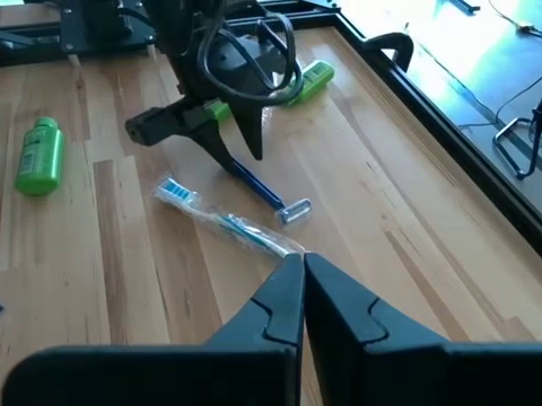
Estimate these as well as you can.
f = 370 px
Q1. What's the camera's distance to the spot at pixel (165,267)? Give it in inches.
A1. Approx. 13.1 inches

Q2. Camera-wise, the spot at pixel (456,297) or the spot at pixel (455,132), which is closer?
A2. The spot at pixel (456,297)

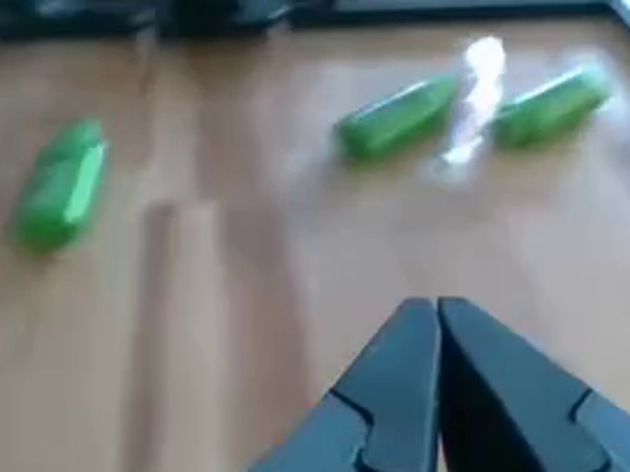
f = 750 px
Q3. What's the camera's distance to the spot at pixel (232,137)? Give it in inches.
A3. Approx. 20.6 inches

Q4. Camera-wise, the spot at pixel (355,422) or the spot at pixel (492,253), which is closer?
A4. The spot at pixel (355,422)

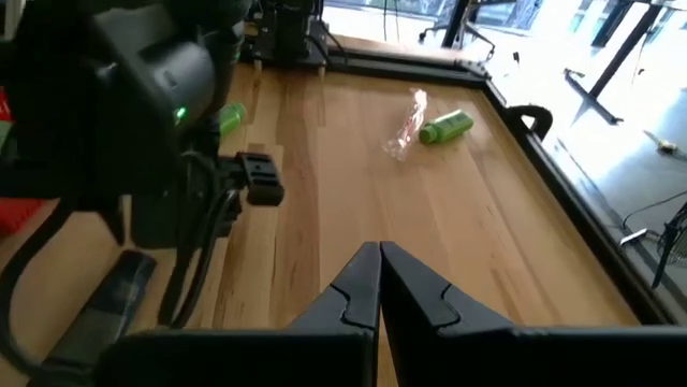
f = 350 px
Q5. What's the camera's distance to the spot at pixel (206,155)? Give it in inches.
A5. Approx. 9.2 inches

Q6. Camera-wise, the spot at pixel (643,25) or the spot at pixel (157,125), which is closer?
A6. The spot at pixel (157,125)

